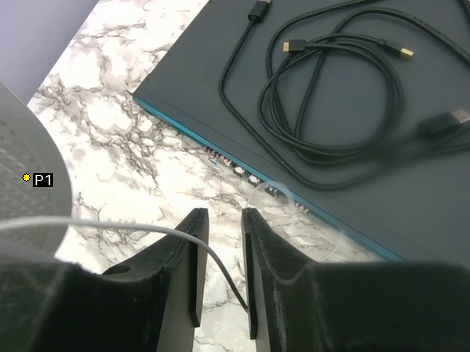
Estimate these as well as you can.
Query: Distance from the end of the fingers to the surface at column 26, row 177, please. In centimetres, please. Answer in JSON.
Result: {"answer_cm": 8.6}
